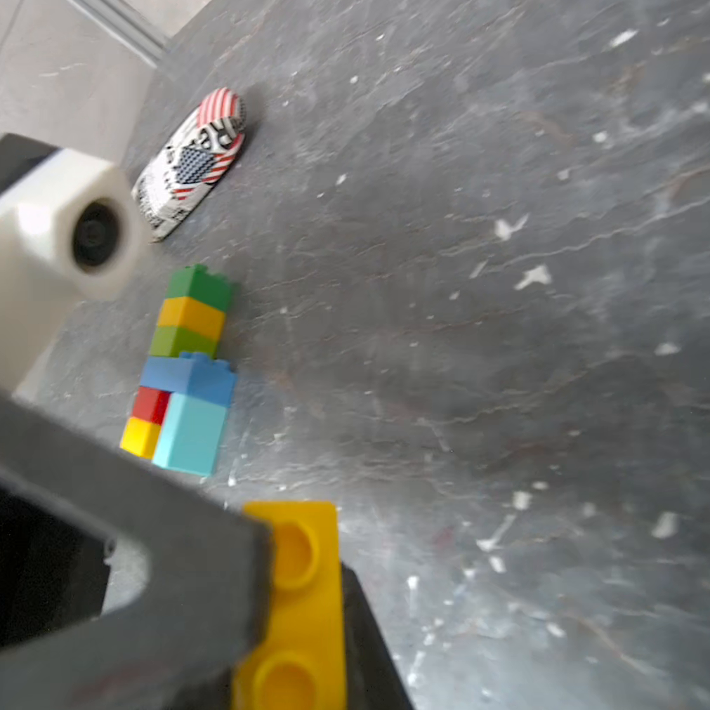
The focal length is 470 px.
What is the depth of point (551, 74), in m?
0.19
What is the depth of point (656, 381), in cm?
13.4
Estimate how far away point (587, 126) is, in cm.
17.3
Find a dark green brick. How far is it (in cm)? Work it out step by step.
Pixel: (195, 284)
Edges: (171, 278), (231, 292)
Size in the image = sqrt((231 - 171)^2 + (292 - 278)^2) = 62 px
Physical size: about 4.0 cm
Depth = focal length * physical size / size in the image = 470 * 4.0 / 62 = 30.3 cm
